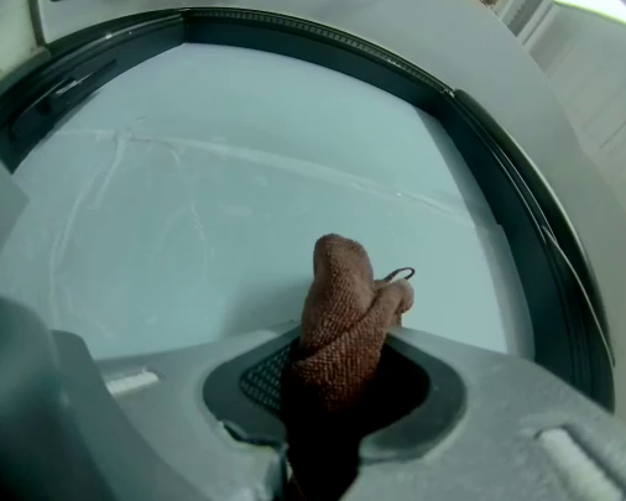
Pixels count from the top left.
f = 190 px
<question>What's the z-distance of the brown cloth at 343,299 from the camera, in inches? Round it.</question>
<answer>Depth: 3in.</answer>
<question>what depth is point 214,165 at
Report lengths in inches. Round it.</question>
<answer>I'd estimate 6in.</answer>
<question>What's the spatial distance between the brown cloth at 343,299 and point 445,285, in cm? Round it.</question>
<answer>About 15cm.</answer>
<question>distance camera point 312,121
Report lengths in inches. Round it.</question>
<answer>About 8in.</answer>
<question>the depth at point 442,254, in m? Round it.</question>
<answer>About 0.17m from the camera.</answer>
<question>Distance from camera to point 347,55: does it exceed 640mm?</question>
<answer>no</answer>
